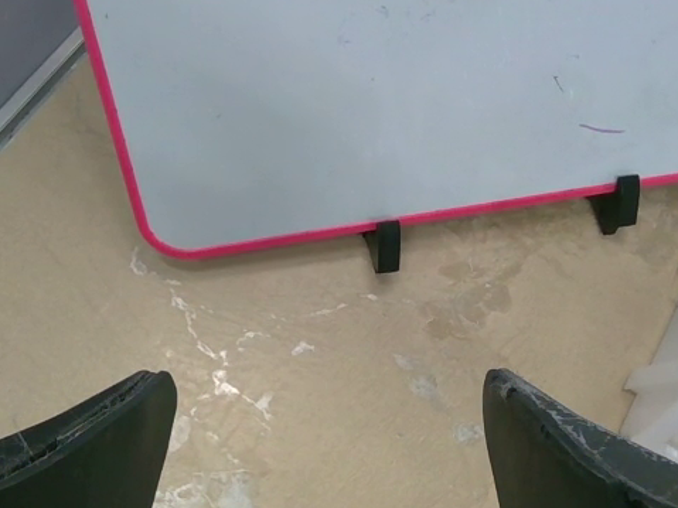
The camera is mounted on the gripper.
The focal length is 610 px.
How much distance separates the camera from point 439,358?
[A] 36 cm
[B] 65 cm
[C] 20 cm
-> A
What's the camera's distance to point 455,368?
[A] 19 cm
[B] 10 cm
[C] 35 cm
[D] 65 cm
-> C
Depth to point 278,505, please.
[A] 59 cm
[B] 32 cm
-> B
